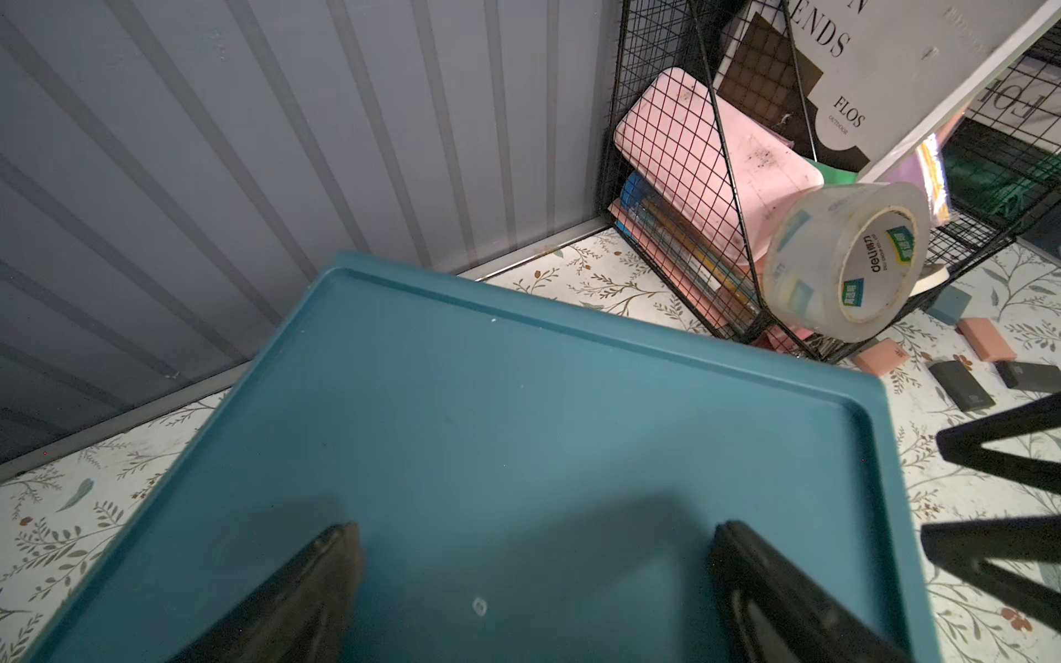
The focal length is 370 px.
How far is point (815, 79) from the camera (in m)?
0.297
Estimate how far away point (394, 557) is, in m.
0.097
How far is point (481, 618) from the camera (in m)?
0.089
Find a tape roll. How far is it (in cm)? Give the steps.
Location: (852, 286)
Endpoints: (776, 232), (919, 274)
Apparent span = sqrt((919 - 776)^2 + (274 - 232)^2) = 149 px
Actual span: about 11.5 cm
Depth = focal length * actual span / apparent span = 370 * 11.5 / 149 = 28.6 cm
